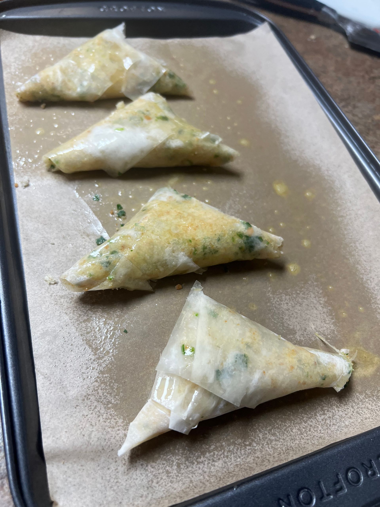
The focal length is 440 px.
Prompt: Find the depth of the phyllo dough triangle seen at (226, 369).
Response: 9.6 in

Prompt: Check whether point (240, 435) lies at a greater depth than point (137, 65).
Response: No

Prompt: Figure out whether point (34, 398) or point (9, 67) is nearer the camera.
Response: Point (34, 398)

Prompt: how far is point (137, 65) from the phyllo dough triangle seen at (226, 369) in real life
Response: 10.0 in

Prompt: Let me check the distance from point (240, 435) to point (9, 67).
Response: 12.8 in

